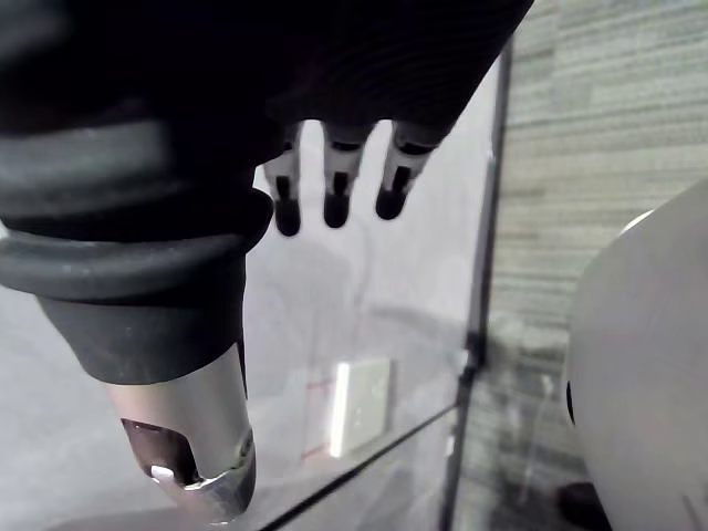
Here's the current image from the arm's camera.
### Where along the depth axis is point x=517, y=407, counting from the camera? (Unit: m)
roughly 0.547 m

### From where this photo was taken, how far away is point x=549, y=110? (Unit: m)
roughly 0.533 m

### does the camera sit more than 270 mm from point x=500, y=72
yes

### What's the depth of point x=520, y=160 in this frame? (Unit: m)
roughly 0.556 m

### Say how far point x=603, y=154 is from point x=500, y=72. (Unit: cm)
roughly 20.7 cm

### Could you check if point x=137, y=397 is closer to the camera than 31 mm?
no

